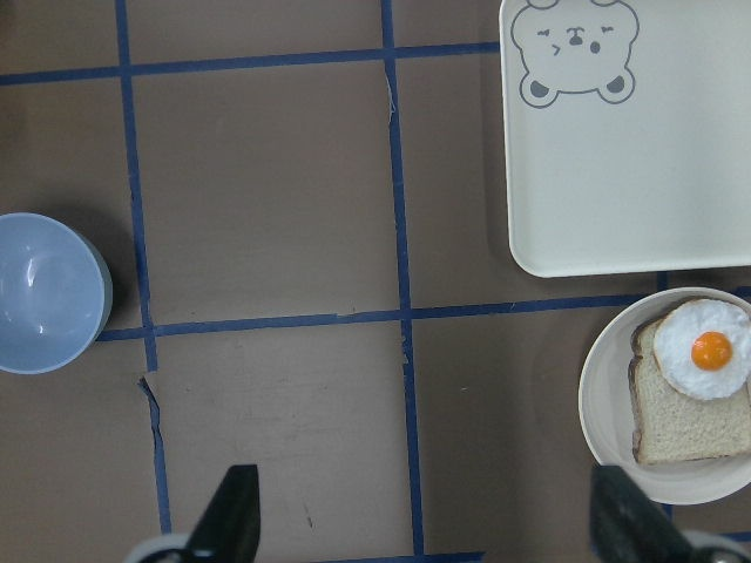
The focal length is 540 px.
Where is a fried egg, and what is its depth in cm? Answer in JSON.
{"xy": [702, 340], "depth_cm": 47.8}
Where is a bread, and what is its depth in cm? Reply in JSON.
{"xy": [678, 427], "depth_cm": 49.3}
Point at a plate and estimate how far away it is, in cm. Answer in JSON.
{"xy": [699, 481], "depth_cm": 50.0}
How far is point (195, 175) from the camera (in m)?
0.499
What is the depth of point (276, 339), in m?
0.506
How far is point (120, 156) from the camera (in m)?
0.497
